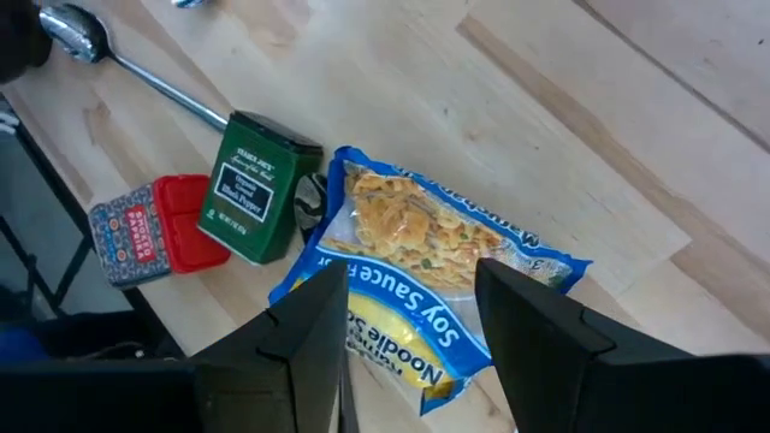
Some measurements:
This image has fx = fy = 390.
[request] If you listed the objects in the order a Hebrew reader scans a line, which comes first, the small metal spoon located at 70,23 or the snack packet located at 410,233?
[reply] the snack packet
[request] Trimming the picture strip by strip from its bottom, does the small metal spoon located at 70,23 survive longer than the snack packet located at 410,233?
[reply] yes
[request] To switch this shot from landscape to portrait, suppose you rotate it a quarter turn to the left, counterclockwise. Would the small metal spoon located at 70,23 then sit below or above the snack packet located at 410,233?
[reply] below
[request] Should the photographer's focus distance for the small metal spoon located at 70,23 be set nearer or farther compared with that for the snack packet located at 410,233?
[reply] farther
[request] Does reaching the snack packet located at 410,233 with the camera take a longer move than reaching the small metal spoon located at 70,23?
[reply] no
